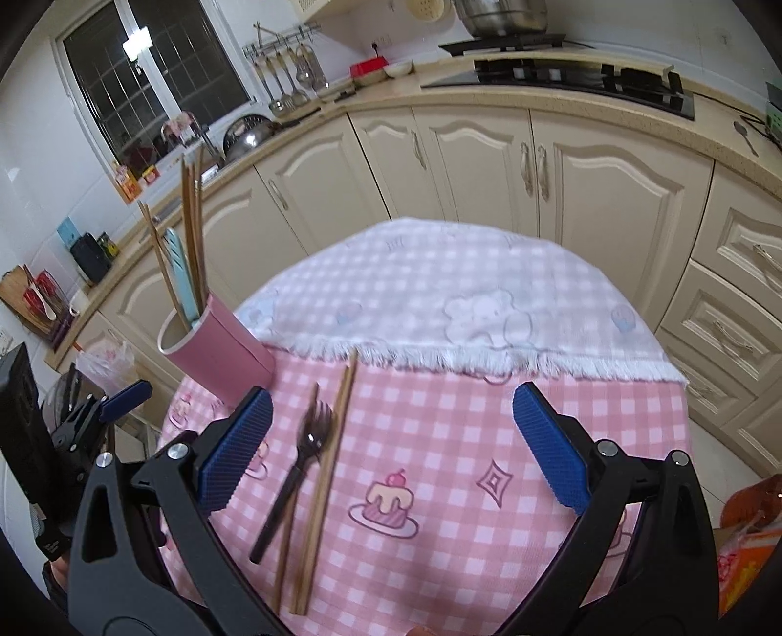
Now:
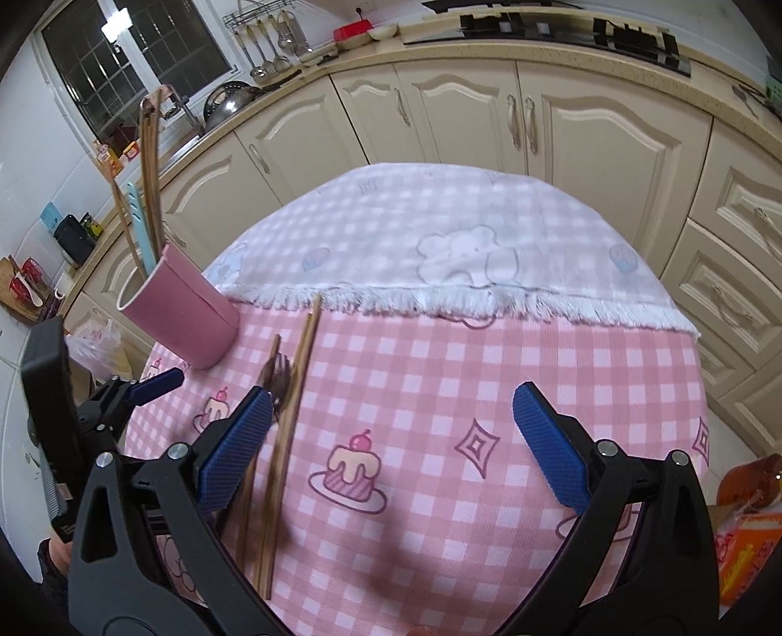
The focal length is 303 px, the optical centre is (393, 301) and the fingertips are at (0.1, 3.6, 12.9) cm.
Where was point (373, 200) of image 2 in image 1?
[400, 258]
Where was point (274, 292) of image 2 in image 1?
[310, 343]
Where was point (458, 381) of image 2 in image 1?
[479, 429]
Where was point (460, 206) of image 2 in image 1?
[481, 270]
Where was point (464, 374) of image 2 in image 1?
[485, 422]
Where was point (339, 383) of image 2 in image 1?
[376, 429]
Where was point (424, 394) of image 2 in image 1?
[451, 440]
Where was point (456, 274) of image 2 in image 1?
[478, 335]
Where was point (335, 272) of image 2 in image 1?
[368, 328]
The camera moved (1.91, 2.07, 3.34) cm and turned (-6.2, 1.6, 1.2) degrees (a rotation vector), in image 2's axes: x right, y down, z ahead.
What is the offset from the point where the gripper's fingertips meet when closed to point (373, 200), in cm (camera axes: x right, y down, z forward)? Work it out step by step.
Same point in image 1: (400, 258)
Lens distortion: too large to triangulate
Estimated depth ≈ 31.5 cm
Right of the camera ≈ -2.2 cm
Down from the camera ≈ -10.9 cm
From the fingertips = (right, down, depth) - fingertips = (-2.2, -10.9, 31.5) - (0.1, 3.6, 12.9) = (-2.3, -14.5, 18.6) cm
Would the fingertips close on that exact spot? no
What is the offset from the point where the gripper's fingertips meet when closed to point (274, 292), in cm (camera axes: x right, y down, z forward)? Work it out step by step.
Same point in image 1: (310, 343)
Lens distortion: too large to triangulate
Estimated depth ≈ 27.6 cm
Right of the camera ≈ -11.5 cm
Down from the camera ≈ -0.8 cm
From the fingertips = (right, down, depth) - fingertips = (-11.5, -0.8, 27.6) - (0.1, 3.6, 12.9) = (-11.6, -4.4, 14.7) cm
Would the fingertips close on that exact spot? no
